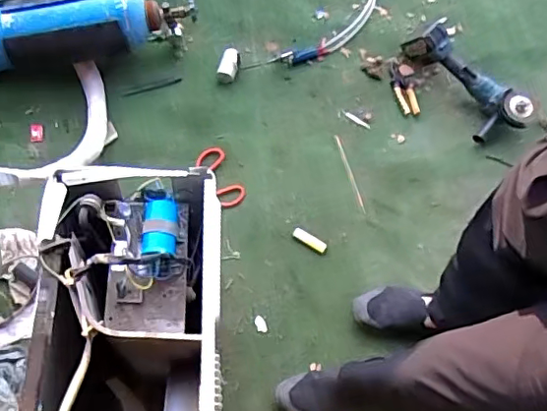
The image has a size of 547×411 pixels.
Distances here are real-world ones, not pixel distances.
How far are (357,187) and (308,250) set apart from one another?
8.59 inches

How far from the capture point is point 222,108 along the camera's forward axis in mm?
1508

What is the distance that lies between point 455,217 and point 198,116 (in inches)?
28.15

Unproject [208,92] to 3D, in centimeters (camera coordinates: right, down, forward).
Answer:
(-18.3, -31.4, 152.8)

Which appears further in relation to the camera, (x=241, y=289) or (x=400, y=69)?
(x=400, y=69)

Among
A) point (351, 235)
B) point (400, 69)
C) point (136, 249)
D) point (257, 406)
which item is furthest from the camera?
point (400, 69)

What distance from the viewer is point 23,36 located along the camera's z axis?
1.34 meters

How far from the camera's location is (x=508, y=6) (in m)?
1.74

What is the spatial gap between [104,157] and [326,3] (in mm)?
828

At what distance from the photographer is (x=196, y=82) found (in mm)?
1538

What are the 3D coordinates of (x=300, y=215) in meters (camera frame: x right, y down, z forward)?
(0.065, 0.024, 1.399)

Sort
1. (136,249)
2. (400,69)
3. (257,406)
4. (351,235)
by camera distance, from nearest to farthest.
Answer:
(136,249) < (257,406) < (351,235) < (400,69)

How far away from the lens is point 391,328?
130.1 cm

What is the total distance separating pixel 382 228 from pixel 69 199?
83.4 cm

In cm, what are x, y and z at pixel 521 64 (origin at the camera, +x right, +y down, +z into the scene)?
(70.0, -40.3, 163.0)

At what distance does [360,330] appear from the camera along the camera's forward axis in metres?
1.34

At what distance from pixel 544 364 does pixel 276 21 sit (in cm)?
130.1

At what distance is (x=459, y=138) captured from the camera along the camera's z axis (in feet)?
5.11

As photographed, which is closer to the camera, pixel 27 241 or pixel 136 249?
pixel 136 249

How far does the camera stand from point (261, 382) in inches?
49.47

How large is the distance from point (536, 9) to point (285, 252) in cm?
112.1

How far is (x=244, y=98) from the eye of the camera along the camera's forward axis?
1.53 metres

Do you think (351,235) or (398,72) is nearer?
(351,235)
